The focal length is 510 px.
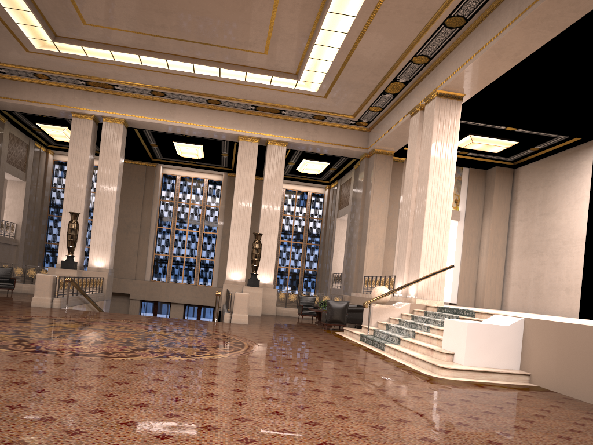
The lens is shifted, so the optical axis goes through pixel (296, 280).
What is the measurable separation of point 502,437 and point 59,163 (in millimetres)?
25081

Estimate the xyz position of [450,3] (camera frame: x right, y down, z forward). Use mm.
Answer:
(3187, -5737, 10537)

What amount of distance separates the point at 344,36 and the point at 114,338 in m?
9.11

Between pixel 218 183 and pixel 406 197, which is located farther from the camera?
pixel 218 183

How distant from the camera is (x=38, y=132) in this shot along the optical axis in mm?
21403

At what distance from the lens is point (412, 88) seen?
583 inches

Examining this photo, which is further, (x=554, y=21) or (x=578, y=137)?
(x=578, y=137)

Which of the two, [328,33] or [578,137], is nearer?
[328,33]

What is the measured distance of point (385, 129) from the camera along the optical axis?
17032 mm

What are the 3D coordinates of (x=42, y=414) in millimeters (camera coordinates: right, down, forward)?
(-1842, 968, 3701)

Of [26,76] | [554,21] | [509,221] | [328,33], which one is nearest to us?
[554,21]

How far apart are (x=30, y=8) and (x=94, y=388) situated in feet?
39.6

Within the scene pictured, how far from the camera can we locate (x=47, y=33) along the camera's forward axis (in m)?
13.9

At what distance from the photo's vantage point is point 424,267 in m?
12.8

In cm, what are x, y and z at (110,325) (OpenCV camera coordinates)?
(-367, 87, 1005)

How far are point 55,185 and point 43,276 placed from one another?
13.9m

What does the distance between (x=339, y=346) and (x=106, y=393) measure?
20.6 ft

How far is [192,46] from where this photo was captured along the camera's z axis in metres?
14.1

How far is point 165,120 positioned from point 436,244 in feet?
35.1

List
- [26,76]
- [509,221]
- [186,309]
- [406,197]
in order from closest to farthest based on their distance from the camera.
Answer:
[406,197] < [26,76] < [509,221] < [186,309]

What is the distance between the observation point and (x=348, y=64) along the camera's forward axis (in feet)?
45.9

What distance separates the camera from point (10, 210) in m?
21.8

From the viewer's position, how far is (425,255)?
12801mm
